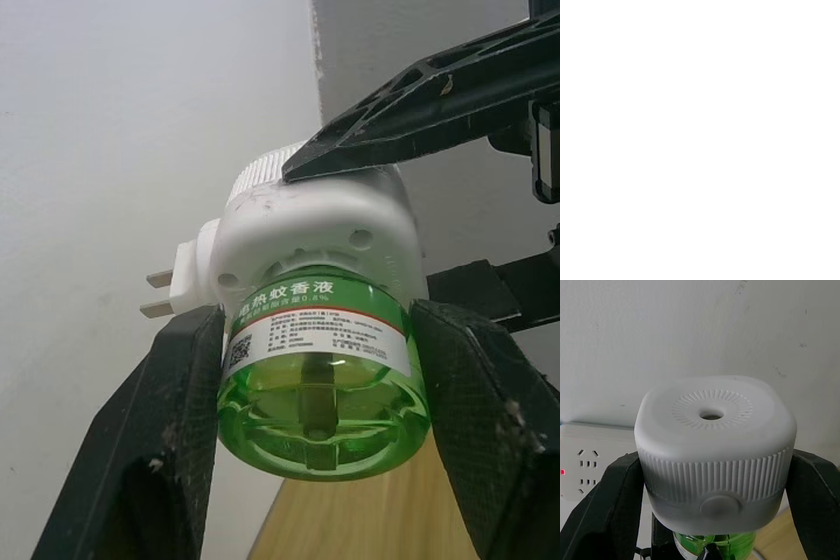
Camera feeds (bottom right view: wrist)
<question>To grasp the white rounded plastic heater at (715,446), what opening width is needed? Give it in cm.</question>
<answer>Close to 5.0 cm.</answer>
